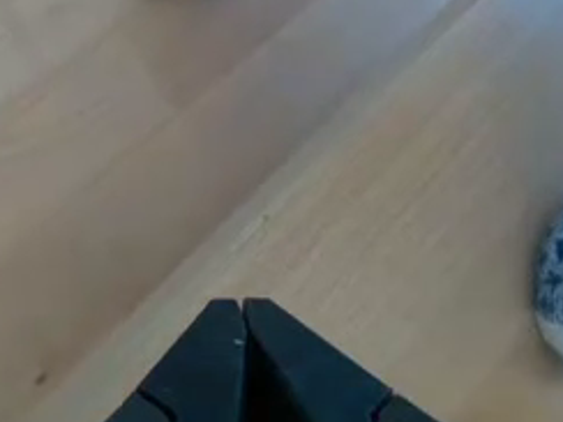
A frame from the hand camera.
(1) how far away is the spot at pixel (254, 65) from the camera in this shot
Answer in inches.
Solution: 13.3 in.
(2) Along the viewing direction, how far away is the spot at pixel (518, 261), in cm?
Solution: 21.0 cm.
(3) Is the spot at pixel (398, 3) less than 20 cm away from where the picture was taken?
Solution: No.
